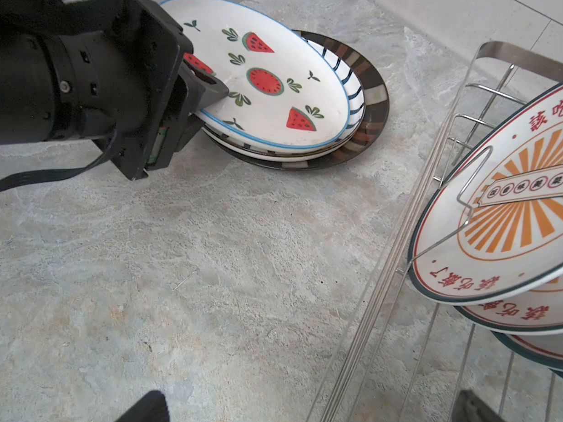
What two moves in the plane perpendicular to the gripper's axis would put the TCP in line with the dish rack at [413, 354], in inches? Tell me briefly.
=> Move 4 in to the right and 4 in down.
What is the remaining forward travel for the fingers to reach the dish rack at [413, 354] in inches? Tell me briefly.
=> Around 5 in forward.
